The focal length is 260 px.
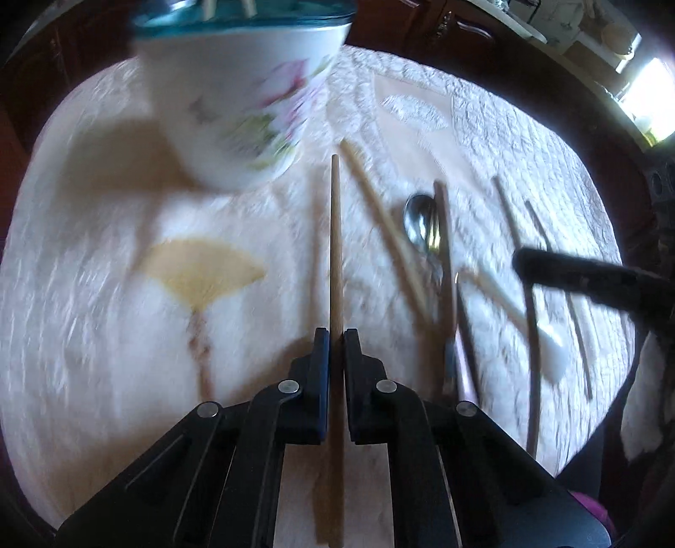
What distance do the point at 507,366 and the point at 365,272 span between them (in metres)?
0.123

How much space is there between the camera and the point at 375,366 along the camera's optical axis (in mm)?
94

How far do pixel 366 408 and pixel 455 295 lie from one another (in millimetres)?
111

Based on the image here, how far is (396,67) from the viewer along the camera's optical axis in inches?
8.08

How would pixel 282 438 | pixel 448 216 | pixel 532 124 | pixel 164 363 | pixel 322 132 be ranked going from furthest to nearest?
1. pixel 532 124
2. pixel 322 132
3. pixel 448 216
4. pixel 164 363
5. pixel 282 438

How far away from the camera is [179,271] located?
0.407ft

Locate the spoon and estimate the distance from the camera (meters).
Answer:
(418, 224), 0.166 meters

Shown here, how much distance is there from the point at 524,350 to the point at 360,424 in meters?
0.161

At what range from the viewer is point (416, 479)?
1.73 inches

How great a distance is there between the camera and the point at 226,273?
13.2 cm

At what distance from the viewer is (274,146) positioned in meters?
0.134

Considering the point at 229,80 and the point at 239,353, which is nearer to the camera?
the point at 229,80

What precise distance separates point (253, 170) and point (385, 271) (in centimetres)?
10.1

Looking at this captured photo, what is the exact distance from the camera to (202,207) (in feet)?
0.478

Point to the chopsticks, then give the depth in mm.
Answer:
[336,236], 153 mm

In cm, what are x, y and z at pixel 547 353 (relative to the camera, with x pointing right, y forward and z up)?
(17.7, 15.4, -6.4)

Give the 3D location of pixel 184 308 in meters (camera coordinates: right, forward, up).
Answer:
(-0.077, 0.117, -0.017)

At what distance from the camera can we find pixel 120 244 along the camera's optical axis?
121 millimetres

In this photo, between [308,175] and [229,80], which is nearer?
[229,80]
